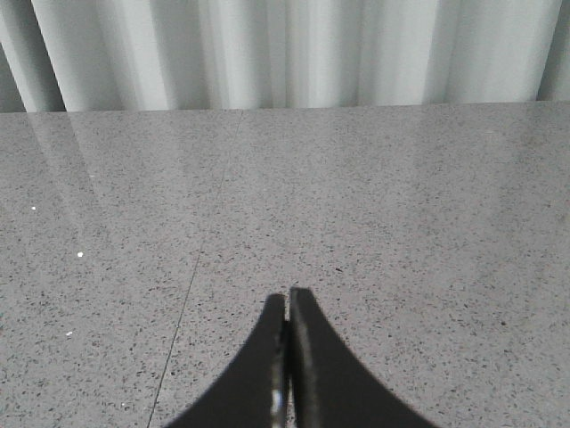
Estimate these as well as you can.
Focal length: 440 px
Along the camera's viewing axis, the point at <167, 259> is 391mm out.
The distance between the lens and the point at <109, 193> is 489mm.
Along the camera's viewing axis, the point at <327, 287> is 356mm out.
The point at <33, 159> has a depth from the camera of 565mm.
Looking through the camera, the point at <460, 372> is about 290mm away.
